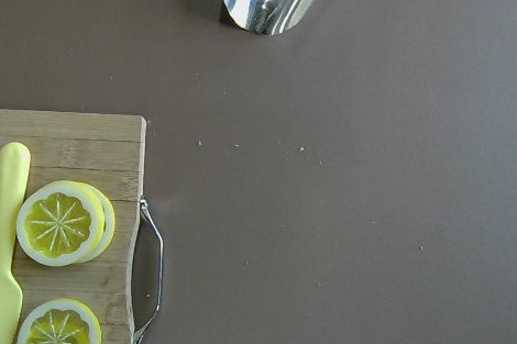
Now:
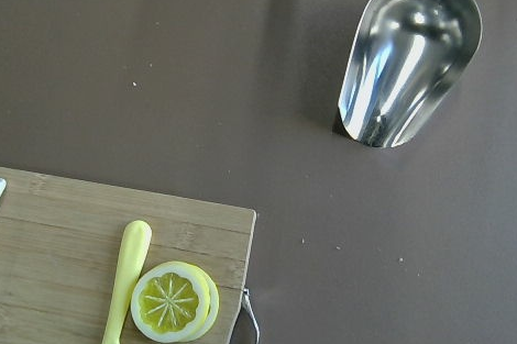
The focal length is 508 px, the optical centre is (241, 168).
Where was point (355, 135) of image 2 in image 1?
[243, 24]
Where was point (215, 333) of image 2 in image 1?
[115, 249]
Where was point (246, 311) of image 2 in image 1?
[147, 222]
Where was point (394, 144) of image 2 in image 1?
[284, 29]
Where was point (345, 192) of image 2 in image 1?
[239, 87]
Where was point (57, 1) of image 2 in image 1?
out of view
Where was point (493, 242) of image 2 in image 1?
[391, 120]
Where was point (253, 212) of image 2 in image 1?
[141, 118]
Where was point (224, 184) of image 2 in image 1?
[108, 92]
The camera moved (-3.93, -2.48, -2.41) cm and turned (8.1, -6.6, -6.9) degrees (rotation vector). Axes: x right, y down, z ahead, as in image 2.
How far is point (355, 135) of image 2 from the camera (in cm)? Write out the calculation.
In image 1: (243, 24)
Lens distortion: small
Without the rotation = (243, 24) rotated by (-8.1, 6.6, 6.9) degrees = (314, 103)
Disparity in x = 314 - 355 = -41 px
Pixels from centre = 314 - 241 = 73 px
Depth = (focal length · move right - pixels from centre · move ahead) / disparity = (508 · (-3.93) - 73 · (-2.41)) / (-41) = (-1996.44 - (-175.93)) / (-41) = -1820.51 / (-41) = 44.4 cm
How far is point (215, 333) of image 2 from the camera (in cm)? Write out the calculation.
In image 1: (115, 249)
Lens distortion: small
Without the rotation = (115, 249) rotated by (-8.1, 6.6, 6.9) degrees = (160, 309)
Disparity in x = 160 - 215 = -55 px
Pixels from centre = 160 - 241 = -81 px
Depth = (focal length · move right - pixels from centre · move ahead) / disparity = (508 · (-3.93) - (-81) · (-2.41)) / (-55) = (-1996.44 - 195.21) / (-55) = -2191.65 / (-55) = 39.8 cm
